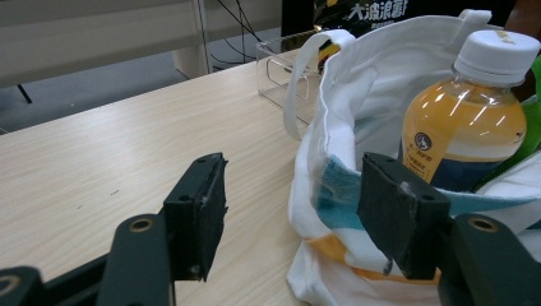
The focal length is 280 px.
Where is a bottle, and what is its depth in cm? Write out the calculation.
Position in the image: (465, 121)
Endpoints: (445, 80), (519, 145)
Apparent size = √((519 − 445)² + (145 − 80)²) = 98 px
Physical size ≈ 5.2 cm
Distance from the camera = focal length × physical size / apparent size = 280 × 5.2 / 98 = 14.9 cm
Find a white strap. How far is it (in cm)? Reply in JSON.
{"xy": [341, 37], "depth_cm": 20.6}
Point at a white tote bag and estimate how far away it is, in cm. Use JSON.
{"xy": [388, 63], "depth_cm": 30.5}
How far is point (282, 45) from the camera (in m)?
0.426
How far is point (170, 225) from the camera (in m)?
0.069
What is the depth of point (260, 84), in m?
0.438
